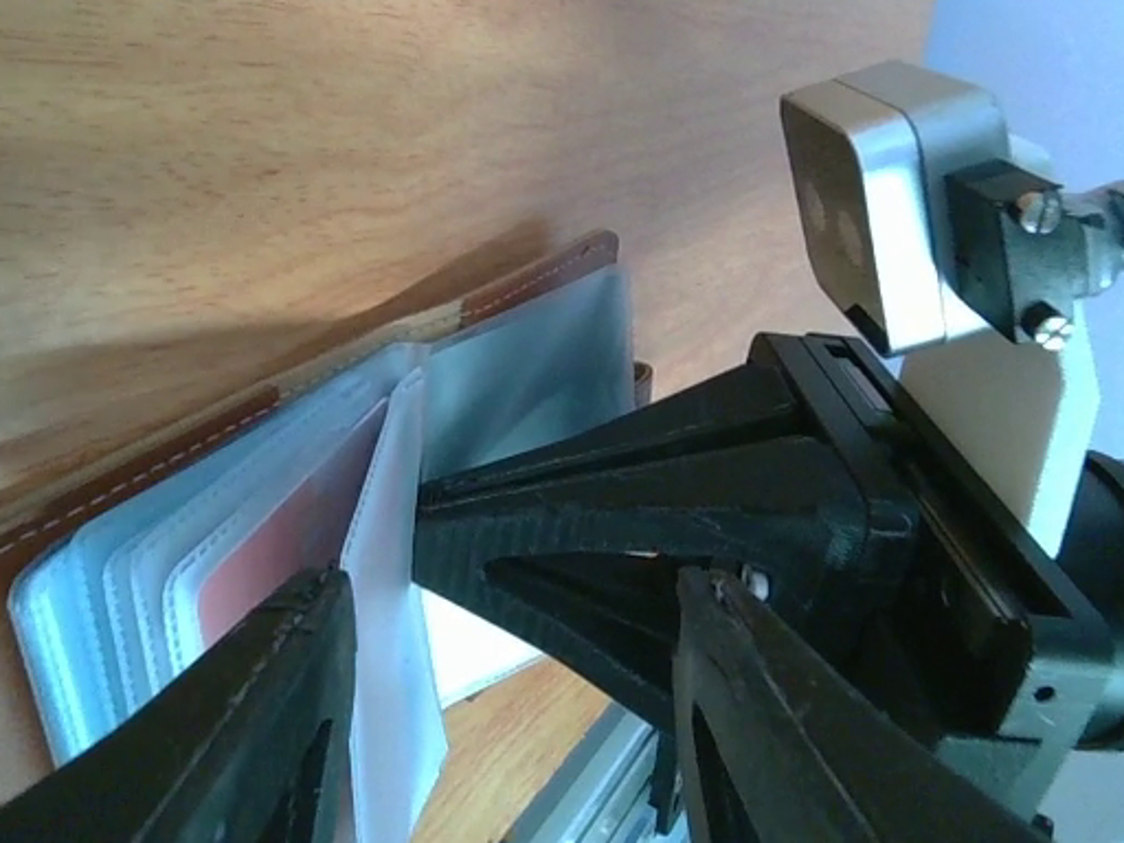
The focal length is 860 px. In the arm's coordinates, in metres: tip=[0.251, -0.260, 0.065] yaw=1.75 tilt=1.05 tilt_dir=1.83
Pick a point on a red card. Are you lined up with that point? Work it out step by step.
Red card: at (286, 527)
Going straight down, the gripper lands at: (245, 501)
Error right in the picture ≈ 0.006 m
Error up in the picture ≈ -0.007 m
Picture right, in the arm's axes = (cos(yaw), sin(yaw)) = (cos(1.75), sin(1.75)) = (-0.178, 0.984)
Picture up, in the arm's axes = (-sin(yaw), cos(yaw)) = (-0.984, -0.178)
Move = error right · picture right + error up · picture up = 0.006 · (-0.178, 0.984) + (-0.007) · (-0.984, -0.178) = (0.006, 0.007) m
Target = tip + move = (0.251, -0.260) + (0.006, 0.007) = (0.257, -0.253) m
Distance to move = √(0.006² + 0.007²) = 0.009 m
Lined up (within 0.02 m)? 0.009 < 0.02, so yes
